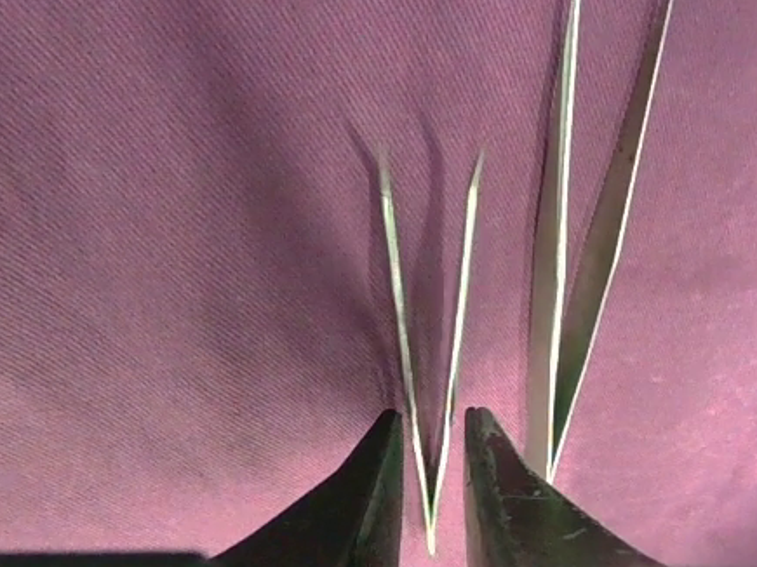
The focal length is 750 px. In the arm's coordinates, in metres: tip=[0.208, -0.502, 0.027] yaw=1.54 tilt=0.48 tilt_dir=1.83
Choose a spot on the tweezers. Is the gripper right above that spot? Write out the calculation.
Tweezers: pixel (561, 313)
Spot straight below the gripper: (421, 405)
Error right in the picture ≈ 0.028 m
Error up in the picture ≈ 0.017 m
Picture right, in the arm's axes = (cos(yaw), sin(yaw)) = (cos(1.54), sin(1.54)) = (0.031, 1.000)
Picture up, in the arm's axes = (-sin(yaw), cos(yaw)) = (-1.000, 0.031)
Move = error right * picture right + error up * picture up = 0.028 * (0.031, 1.000) + 0.017 * (-1.000, 0.031) = (-0.016, 0.029) m
New position = tip + move = (0.208, -0.502) + (-0.016, 0.029) = (0.192, -0.473) m
Length of the move = sqrt((-0.016)^2 + 0.029^2) = 0.033 m
Lined up (within 0.02 m)? 0.033 >= 0.02, so no
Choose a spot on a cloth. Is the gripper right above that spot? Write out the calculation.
Cloth: pixel (44, 117)
Spot straight below the gripper: (421, 405)
Error right in the picture ≈ -0.048 m
Error up in the picture ≈ 0.075 m
Picture right, in the arm's axes = (cos(yaw), sin(yaw)) = (cos(1.54), sin(1.54)) = (0.031, 1.000)
Picture up, in the arm's axes = (-sin(yaw), cos(yaw)) = (-1.000, 0.031)
Move = error right * picture right + error up * picture up = -0.048 * (0.031, 1.000) + 0.075 * (-1.000, 0.031) = (-0.076, -0.046) m
New position = tip + move = (0.208, -0.502) + (-0.076, -0.046) = (0.132, -0.548) m
Length of the move = sqrt((-0.076)^2 + (-0.046)^2) = 0.089 m
Lined up (within 0.02 m)? 0.089 >= 0.02, so no
